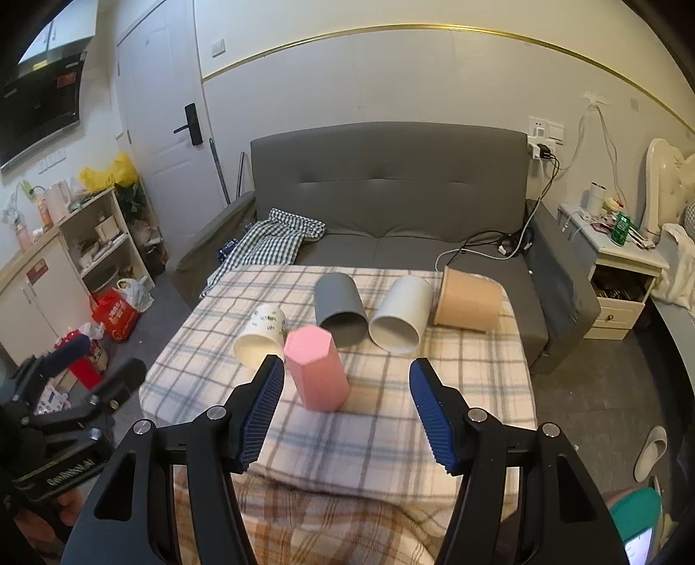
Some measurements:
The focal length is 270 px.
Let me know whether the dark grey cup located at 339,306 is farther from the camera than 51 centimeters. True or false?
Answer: False.
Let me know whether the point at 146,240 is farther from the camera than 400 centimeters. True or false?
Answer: False.
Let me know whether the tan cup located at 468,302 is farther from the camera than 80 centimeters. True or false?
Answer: False.
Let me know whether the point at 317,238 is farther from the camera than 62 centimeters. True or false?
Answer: True.
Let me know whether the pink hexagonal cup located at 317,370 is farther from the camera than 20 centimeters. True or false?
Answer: True.
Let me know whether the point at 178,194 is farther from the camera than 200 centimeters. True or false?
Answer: False.
